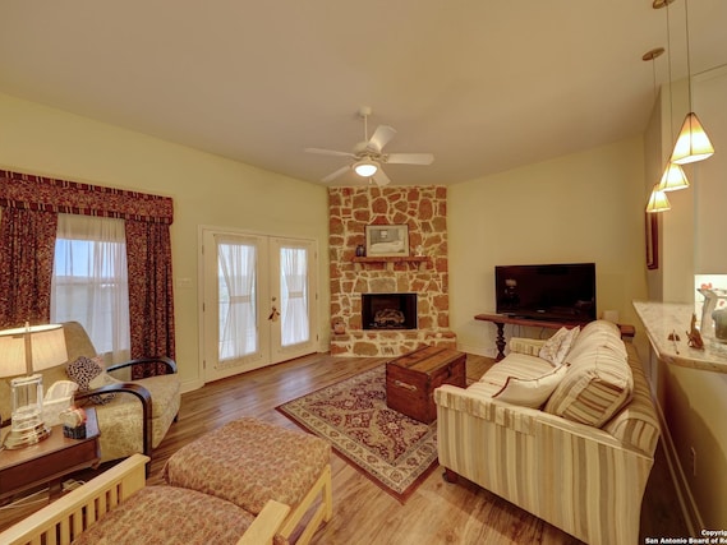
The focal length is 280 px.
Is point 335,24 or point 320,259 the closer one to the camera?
point 335,24

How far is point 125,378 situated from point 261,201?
8.62 ft

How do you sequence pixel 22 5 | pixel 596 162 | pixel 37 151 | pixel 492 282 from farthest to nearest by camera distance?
pixel 492 282
pixel 596 162
pixel 37 151
pixel 22 5

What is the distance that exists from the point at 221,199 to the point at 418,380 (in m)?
3.16

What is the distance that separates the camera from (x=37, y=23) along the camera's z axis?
1.56m

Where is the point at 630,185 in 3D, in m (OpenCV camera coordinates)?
(3.12, -1.03, 3.55)

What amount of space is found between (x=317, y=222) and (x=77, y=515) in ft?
13.6

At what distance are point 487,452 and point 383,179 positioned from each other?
7.75 ft

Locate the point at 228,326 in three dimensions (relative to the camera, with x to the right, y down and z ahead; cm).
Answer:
(-183, 71, 362)

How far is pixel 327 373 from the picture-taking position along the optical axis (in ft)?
12.5

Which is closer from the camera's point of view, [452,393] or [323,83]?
[452,393]

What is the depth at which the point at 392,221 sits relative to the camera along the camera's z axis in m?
4.90

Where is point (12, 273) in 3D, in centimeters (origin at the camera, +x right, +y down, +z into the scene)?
(-287, 1, 209)

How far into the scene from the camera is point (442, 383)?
2736 mm

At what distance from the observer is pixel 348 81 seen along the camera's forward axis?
2.19 m

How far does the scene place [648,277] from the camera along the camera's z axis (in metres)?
3.38

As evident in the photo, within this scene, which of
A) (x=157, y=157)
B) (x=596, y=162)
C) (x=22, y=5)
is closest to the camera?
(x=22, y=5)

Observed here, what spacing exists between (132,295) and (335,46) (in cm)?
293

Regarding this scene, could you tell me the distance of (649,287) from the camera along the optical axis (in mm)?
3311

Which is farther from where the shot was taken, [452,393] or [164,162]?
[164,162]

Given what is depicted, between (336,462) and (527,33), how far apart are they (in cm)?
318

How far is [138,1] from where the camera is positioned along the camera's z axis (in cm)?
148

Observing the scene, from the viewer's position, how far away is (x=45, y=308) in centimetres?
221
